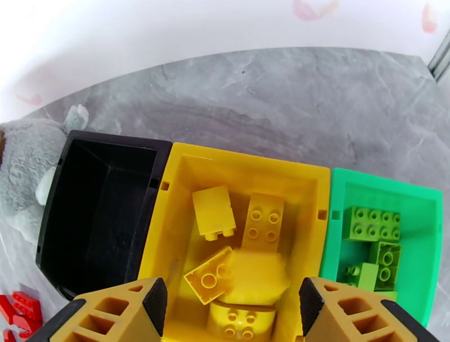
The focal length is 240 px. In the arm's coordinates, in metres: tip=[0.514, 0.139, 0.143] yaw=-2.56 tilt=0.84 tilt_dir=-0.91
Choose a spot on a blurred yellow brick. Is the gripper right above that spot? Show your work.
Blurred yellow brick: pixel (255, 275)
Spot straight below the gripper: (243, 275)
Error right in the picture ≈ 0.009 m
Error up in the picture ≈ -0.001 m
Picture right, in the arm's axes = (cos(yaw), sin(yaw)) = (cos(-2.56), sin(-2.56)) = (-0.836, -0.549)
Picture up, in the arm's axes = (-sin(yaw), cos(yaw)) = (0.549, -0.836)
Move = error right × picture right + error up × picture up = 0.009 × (-0.836, -0.549) + (-0.001) × (0.549, -0.836) = (-0.008, -0.004) m
New position = tip + move = (0.514, 0.139) + (-0.008, -0.004) = (0.506, 0.135) m
Length of the move = √((-0.008)² + (-0.004)²) = 0.009 m
Lined up (within 0.02 m)? 0.009 < 0.02, so yes
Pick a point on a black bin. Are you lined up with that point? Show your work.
Black bin: pixel (112, 145)
Spot straight below the gripper: (243, 275)
Error right in the picture ≈ -0.109 m
Error up in the picture ≈ 0.102 m
Picture right, in the arm's axes = (cos(yaw), sin(yaw)) = (cos(-2.56), sin(-2.56)) = (-0.836, -0.549)
Picture up, in the arm's axes = (-sin(yaw), cos(yaw)) = (0.549, -0.836)
Move = error right × picture right + error up × picture up = -0.109 × (-0.836, -0.549) + 0.102 × (0.549, -0.836) = (0.147, -0.025) m
New position = tip + move = (0.514, 0.139) + (0.147, -0.025) = (0.661, 0.114) m
Length of the move = √(0.147² + (-0.025)²) = 0.149 m
Lined up (within 0.02 m)? 0.149 ≥ 0.02, so no
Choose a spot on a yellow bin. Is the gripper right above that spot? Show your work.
Yellow bin: pixel (247, 160)
Spot straight below the gripper: (243, 275)
Error right in the picture ≈ 0.005 m
Error up in the picture ≈ 0.082 m
Picture right, in the arm's axes = (cos(yaw), sin(yaw)) = (cos(-2.56), sin(-2.56)) = (-0.836, -0.549)
Picture up, in the arm's axes = (-sin(yaw), cos(yaw)) = (0.549, -0.836)
Move = error right × picture right + error up × picture up = 0.005 × (-0.836, -0.549) + 0.082 × (0.549, -0.836) = (0.041, -0.071) m
New position = tip + move = (0.514, 0.139) + (0.041, -0.071) = (0.555, 0.068) m
Length of the move = √(0.041² + (-0.071)²) = 0.082 m
Lined up (within 0.02 m)? 0.082 ≥ 0.02, so no
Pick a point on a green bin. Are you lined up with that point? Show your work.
Green bin: pixel (388, 180)
Spot straight below the gripper: (243, 275)
Error right in the picture ≈ 0.114 m
Error up in the picture ≈ 0.061 m
Picture right, in the arm's axes = (cos(yaw), sin(yaw)) = (cos(-2.56), sin(-2.56)) = (-0.836, -0.549)
Picture up, in the arm's axes = (-sin(yaw), cos(yaw)) = (0.549, -0.836)
Move = error right × picture right + error up × picture up = 0.114 × (-0.836, -0.549) + 0.061 × (0.549, -0.836) = (-0.062, -0.114) m
New position = tip + move = (0.514, 0.139) + (-0.062, -0.114) = (0.452, 0.025) m
Length of the move = √((-0.062)² + (-0.114)²) = 0.130 m
Lined up (within 0.02 m)? 0.130 ≥ 0.02, so no
